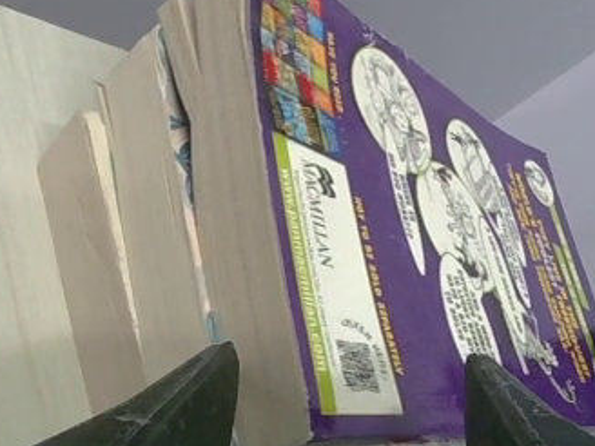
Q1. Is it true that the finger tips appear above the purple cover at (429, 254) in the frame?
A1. No.

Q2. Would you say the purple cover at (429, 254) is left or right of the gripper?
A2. Easy: right.

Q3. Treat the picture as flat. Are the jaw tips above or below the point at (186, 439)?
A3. In the picture, the jaw tips are above the point at (186, 439).

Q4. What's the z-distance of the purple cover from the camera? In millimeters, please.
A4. Around 209 mm.

